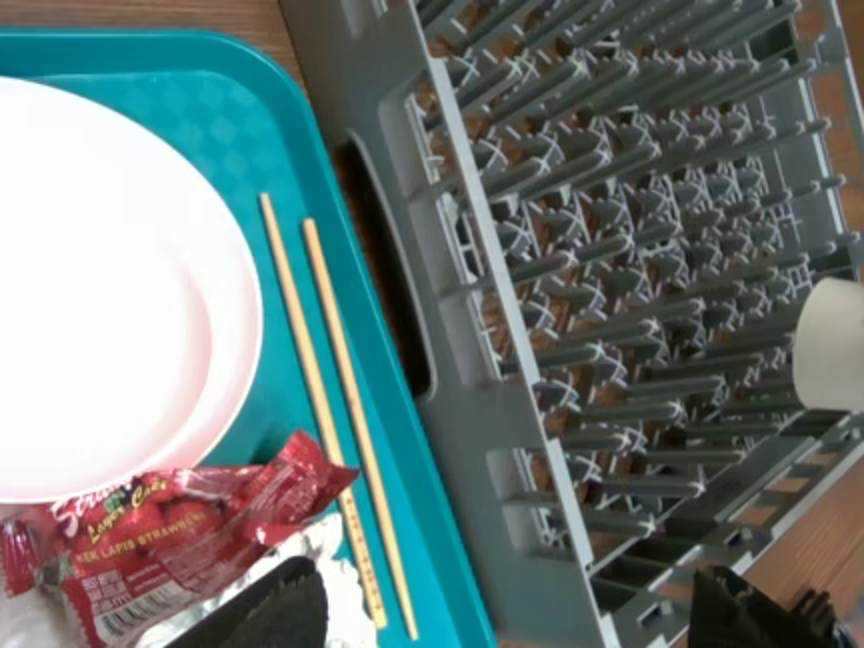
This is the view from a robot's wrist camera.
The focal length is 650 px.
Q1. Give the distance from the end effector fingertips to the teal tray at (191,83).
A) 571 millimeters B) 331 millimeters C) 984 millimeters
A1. B)

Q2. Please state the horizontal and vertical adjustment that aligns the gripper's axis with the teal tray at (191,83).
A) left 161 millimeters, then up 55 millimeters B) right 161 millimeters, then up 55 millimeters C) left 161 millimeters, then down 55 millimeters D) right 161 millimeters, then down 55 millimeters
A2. A)

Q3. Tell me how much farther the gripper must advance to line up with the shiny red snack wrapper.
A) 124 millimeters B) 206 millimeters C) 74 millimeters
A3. A)

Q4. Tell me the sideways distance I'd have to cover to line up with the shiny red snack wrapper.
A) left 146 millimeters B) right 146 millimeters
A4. A)

